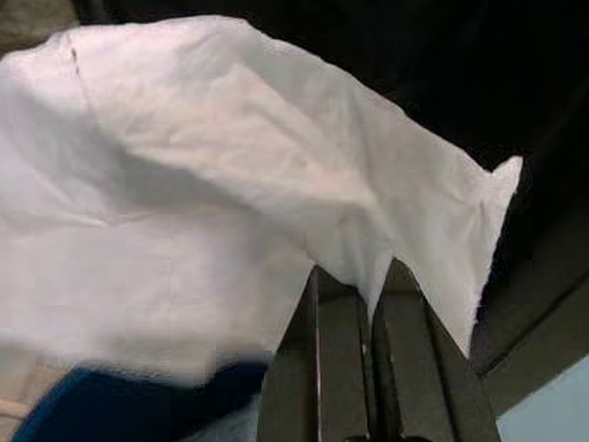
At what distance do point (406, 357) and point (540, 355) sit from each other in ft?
0.503

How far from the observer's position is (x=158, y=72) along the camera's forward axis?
0.375ft

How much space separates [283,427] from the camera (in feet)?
0.228

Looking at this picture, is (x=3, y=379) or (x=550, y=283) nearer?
(x=550, y=283)

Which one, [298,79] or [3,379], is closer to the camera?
[298,79]

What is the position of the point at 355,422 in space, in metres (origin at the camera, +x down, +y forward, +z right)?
(0.024, 0.070, 0.007)

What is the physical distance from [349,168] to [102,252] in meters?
0.057

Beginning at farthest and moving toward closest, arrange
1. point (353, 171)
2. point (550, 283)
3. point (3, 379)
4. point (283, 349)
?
point (3, 379), point (550, 283), point (353, 171), point (283, 349)

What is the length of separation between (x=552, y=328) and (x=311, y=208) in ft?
0.428

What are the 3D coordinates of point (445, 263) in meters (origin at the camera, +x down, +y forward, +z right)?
(0.008, 0.104, 0.027)

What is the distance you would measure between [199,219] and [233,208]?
0.010 meters

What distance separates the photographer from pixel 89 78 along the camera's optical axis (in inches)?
4.58

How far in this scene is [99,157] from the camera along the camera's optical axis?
116mm

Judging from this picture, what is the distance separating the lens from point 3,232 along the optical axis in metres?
0.132

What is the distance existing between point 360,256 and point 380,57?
327mm

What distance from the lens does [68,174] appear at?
12.3 centimetres

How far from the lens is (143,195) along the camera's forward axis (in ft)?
0.380

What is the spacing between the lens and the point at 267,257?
10.8 cm

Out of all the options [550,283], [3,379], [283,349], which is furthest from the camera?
[3,379]

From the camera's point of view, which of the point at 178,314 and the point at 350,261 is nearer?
the point at 350,261

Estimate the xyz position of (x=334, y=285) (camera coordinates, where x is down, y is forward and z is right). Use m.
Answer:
(0.010, 0.090, 0.006)

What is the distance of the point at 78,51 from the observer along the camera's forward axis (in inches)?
4.79
